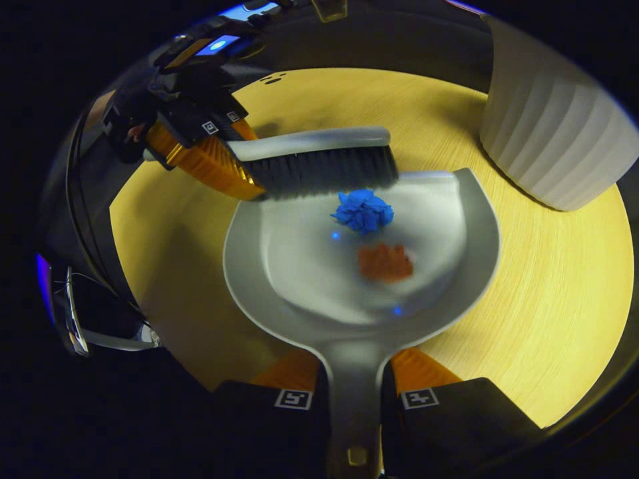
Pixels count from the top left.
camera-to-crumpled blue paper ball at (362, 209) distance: 16.7 cm
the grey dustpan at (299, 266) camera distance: 17.2 cm
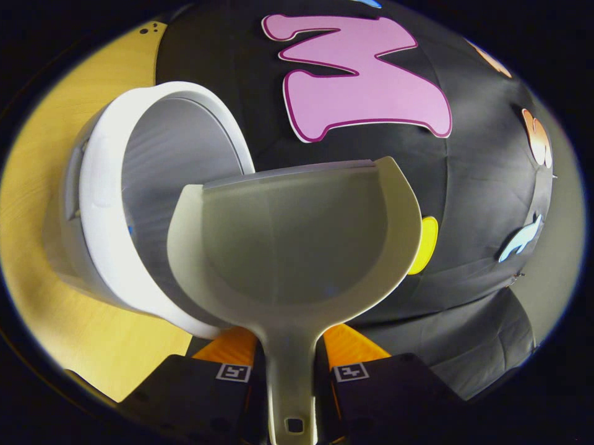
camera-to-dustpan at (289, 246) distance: 16.4 cm
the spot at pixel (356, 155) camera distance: 28.5 cm
